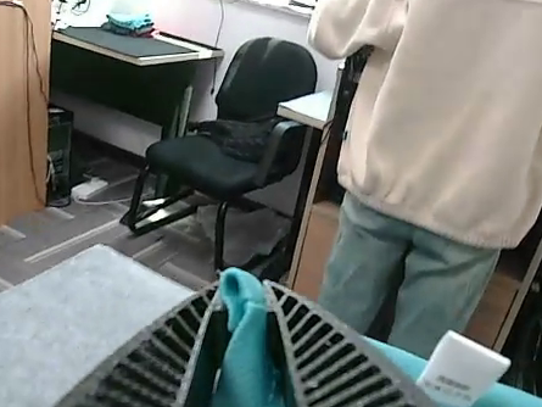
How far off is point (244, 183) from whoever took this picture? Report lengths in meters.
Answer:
1.82 m
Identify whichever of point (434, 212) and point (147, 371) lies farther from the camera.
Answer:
Point (434, 212)
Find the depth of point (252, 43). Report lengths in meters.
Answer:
2.19 m
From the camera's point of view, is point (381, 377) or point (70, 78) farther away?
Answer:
Point (70, 78)
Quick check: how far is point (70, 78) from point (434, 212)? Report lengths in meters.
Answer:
1.84 m
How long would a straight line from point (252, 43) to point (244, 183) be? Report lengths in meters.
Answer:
0.68 m
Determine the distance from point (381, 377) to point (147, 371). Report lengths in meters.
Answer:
0.04 m
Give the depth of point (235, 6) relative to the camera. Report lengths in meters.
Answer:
2.31 m
